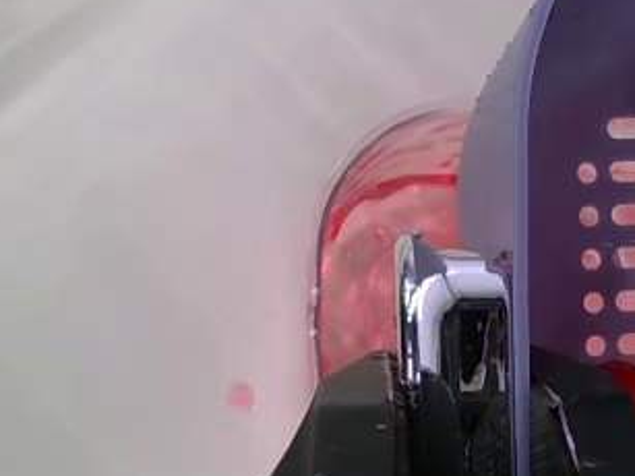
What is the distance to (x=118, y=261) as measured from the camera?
0.25 meters

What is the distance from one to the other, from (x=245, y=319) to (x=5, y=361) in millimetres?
71

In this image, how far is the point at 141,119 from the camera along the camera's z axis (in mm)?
259

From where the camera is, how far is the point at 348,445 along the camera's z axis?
71 millimetres

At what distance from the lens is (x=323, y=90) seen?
0.27 meters

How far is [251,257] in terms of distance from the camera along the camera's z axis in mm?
255

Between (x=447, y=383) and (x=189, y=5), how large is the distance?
21.3cm

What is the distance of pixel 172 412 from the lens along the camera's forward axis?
245 mm

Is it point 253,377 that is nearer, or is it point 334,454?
point 334,454

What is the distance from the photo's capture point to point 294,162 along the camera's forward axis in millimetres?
261

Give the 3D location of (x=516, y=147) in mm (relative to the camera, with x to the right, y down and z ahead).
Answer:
(19, -9, 78)

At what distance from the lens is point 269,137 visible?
26.2 centimetres

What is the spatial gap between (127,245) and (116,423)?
2.12 inches

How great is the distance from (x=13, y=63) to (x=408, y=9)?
0.412ft

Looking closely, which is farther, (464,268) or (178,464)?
(178,464)

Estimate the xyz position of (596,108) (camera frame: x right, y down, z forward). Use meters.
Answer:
(0.044, -0.020, 0.124)

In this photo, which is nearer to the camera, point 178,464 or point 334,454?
point 334,454

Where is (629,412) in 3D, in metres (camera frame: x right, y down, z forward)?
(0.029, 0.016, 0.072)

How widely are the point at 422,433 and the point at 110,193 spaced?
19.4cm

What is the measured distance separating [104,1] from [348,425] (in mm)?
221

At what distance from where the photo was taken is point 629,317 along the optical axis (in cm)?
12.6
